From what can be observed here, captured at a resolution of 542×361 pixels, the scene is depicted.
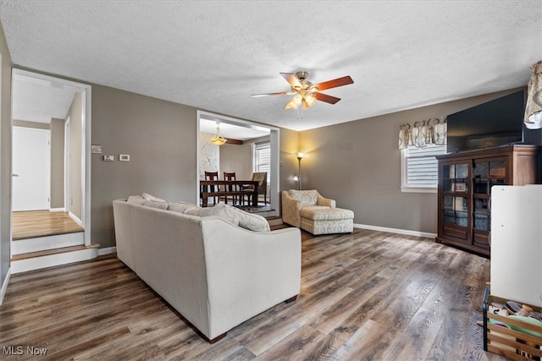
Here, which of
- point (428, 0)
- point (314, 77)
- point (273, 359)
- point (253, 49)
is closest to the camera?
point (273, 359)

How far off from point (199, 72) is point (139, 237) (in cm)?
211

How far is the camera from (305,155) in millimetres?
6297

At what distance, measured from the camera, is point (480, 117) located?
3.38 metres

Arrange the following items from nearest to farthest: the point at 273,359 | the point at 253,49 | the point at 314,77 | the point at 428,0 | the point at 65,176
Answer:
1. the point at 273,359
2. the point at 428,0
3. the point at 253,49
4. the point at 314,77
5. the point at 65,176

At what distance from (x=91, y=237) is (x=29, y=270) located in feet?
2.26

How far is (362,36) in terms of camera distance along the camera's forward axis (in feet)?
7.33

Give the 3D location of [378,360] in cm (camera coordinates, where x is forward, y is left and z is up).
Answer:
(135, -62, -104)

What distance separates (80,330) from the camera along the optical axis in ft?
5.33

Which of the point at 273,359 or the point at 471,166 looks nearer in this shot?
the point at 273,359

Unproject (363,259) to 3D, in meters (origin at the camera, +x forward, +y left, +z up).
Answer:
(3.12, -1.23, -1.06)

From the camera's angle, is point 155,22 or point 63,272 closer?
point 155,22

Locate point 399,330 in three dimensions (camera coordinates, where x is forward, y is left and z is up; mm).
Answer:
(1647, -903, -1055)

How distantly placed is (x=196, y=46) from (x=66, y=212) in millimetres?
5323

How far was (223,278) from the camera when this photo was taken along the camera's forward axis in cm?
149

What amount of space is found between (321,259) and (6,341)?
2.88 m

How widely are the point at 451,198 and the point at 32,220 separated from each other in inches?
287

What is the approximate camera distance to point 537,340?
4.20 feet

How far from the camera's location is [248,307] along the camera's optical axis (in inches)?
65.4

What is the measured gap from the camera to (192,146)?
4.32 m

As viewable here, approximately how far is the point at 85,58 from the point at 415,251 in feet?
16.3

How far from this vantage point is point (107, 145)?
3426 millimetres

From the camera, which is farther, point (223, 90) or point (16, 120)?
point (16, 120)
